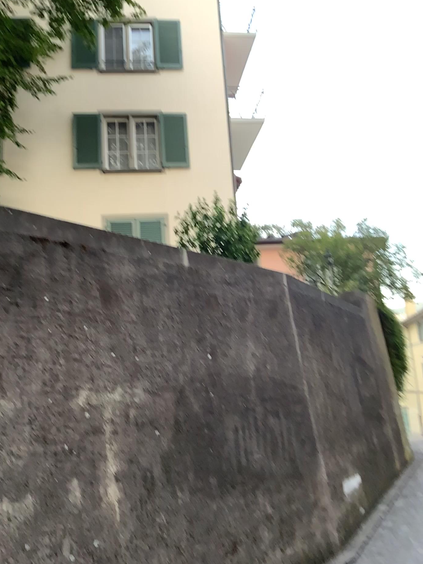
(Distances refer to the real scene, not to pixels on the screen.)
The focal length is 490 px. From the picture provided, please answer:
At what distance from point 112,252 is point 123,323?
1.59 ft

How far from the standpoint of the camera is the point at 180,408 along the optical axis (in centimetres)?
345

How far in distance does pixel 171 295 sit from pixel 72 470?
1467 mm

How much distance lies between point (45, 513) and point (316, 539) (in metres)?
2.86

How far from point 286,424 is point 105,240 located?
244cm

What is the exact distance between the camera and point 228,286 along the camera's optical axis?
4.37 m

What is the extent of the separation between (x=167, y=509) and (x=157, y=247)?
70.4 inches

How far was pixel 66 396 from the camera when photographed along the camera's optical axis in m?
2.73

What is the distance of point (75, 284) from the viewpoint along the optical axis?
2996 mm

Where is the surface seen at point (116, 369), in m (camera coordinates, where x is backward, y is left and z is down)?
(-3.08, 0.59, 0.54)

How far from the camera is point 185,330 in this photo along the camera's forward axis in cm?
373

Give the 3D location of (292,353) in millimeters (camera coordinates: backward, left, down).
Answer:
(-4928, -816, 712)

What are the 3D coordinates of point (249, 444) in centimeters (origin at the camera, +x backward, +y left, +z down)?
(-400, -31, 132)

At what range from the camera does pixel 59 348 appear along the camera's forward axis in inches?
109

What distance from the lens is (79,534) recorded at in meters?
2.55

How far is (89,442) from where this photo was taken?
109 inches

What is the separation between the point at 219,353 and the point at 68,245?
158 centimetres

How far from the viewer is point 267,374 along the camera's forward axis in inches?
176
